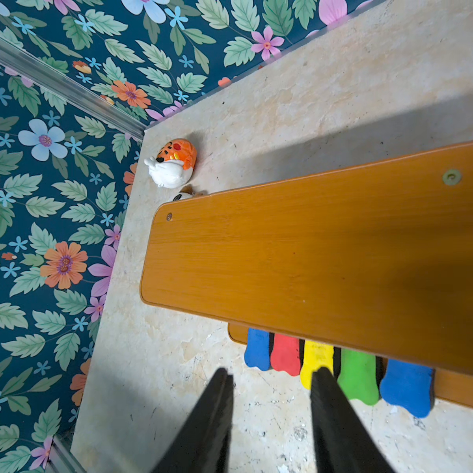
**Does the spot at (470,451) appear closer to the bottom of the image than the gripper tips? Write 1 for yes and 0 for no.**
1

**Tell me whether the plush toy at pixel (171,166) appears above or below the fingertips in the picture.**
above

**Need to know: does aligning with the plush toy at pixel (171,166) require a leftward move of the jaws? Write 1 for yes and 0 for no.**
1

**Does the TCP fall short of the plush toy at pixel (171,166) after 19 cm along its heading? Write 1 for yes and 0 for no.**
1

